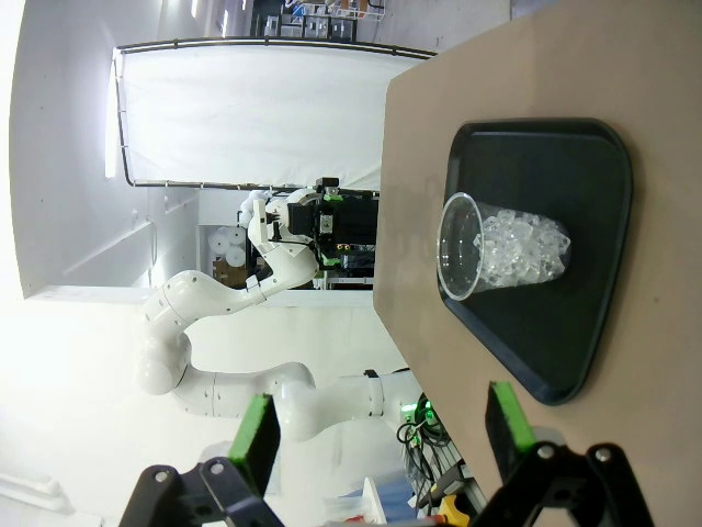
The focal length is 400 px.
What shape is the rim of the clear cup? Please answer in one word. Round
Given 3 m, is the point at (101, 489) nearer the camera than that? Yes
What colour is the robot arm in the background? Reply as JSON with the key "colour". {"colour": "white"}
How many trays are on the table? There is one tray on the table.
